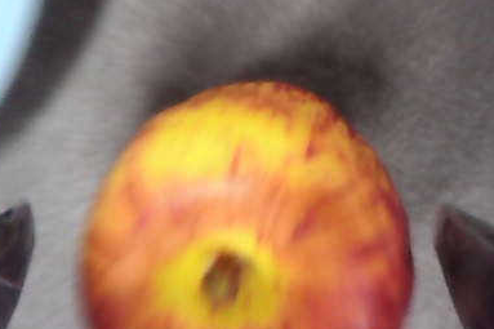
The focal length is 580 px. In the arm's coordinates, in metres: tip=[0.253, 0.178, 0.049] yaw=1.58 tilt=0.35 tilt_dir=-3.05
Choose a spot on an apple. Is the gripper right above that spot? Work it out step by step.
Apple: pixel (247, 239)
Going straight down, the gripper lands at: (238, 220)
Error right in the picture ≈ 0.002 m
Error up in the picture ≈ 0.002 m
Picture right, in the arm's axes = (cos(yaw), sin(yaw)) = (cos(1.58), sin(1.58)) = (-0.009, 1.000)
Picture up, in the arm's axes = (-sin(yaw), cos(yaw)) = (-1.000, -0.009)
Move = error right * picture right + error up * picture up = 0.002 * (-0.009, 1.000) + 0.002 * (-1.000, -0.009) = (-0.002, 0.002) m
Target = tip + move = (0.253, 0.178) + (-0.002, 0.002) = (0.251, 0.180) m
Distance to move = sqrt((-0.002)^2 + 0.002^2) = 0.003 m
Lined up (within 0.02 m)? 0.003 < 0.02, so yes
